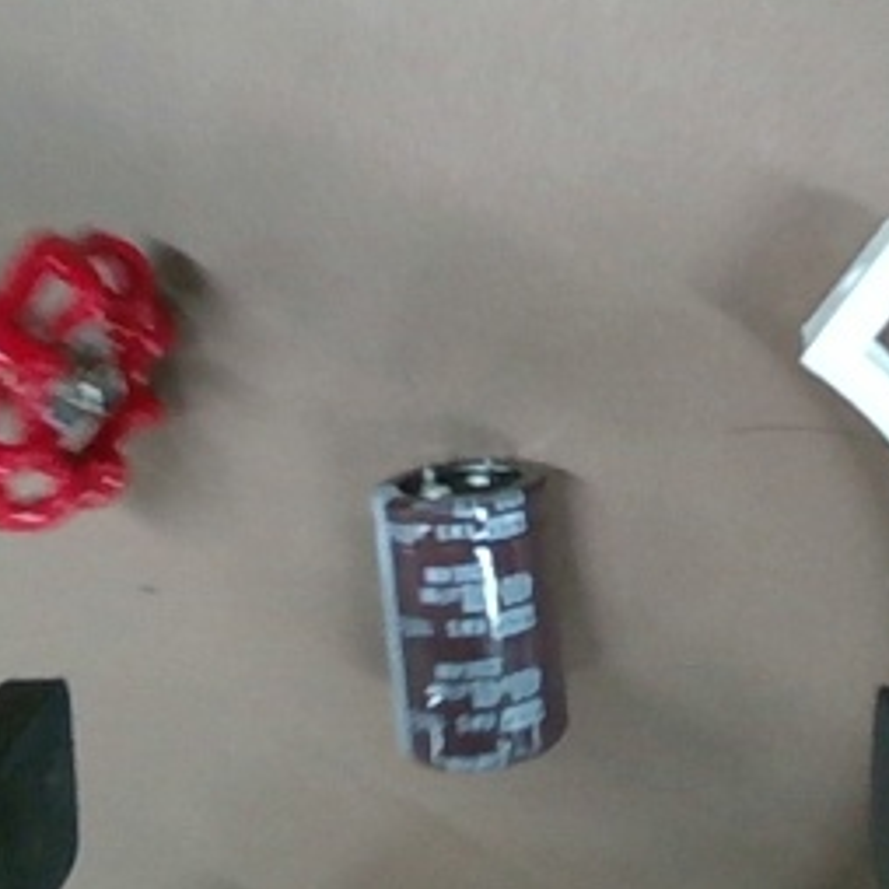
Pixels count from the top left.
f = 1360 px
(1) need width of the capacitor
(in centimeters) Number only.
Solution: 2.7
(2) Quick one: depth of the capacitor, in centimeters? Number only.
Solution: 22.3
